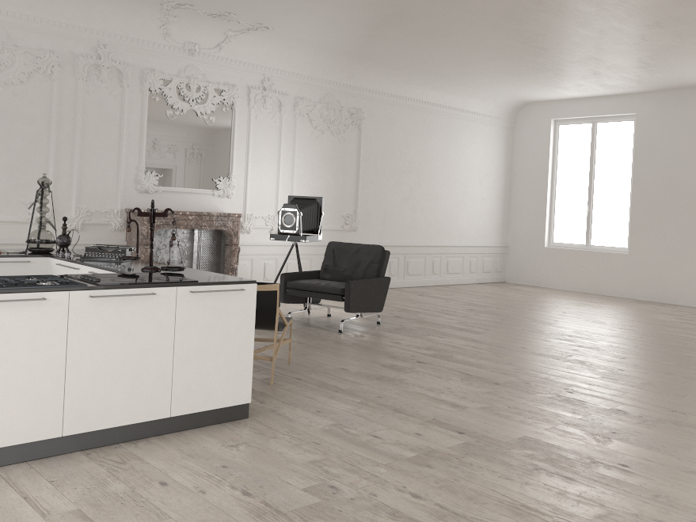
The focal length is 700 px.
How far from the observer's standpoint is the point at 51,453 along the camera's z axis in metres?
3.69

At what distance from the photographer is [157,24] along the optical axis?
8.95 meters

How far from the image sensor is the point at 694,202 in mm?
12306

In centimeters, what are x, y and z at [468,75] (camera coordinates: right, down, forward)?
(209, -323, 1203)

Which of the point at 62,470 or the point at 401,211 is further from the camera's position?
the point at 401,211

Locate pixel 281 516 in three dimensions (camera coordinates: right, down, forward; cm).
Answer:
(-29, 112, 316)

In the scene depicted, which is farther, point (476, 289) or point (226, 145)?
point (476, 289)

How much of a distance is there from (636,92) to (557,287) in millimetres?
4049

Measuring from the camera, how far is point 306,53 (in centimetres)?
1059

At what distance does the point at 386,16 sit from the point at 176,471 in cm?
660

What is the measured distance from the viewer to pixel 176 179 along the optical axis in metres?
9.53

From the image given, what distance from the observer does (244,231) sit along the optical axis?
10.3 meters

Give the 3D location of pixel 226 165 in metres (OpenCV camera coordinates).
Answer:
(-1.77, -1.39, 10.06)

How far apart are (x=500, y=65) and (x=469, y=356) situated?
5945 mm

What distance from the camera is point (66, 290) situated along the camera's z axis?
367 centimetres

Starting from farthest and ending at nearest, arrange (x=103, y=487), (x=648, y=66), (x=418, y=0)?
(x=648, y=66) → (x=418, y=0) → (x=103, y=487)

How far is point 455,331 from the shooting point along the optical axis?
329 inches

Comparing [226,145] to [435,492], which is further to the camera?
[226,145]

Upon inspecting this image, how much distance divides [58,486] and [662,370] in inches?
218

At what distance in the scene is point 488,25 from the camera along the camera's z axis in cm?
881

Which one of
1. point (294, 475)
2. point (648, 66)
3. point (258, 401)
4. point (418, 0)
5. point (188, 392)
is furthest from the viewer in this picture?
point (648, 66)

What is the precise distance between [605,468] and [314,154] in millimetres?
7957

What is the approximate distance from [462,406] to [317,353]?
1888 millimetres
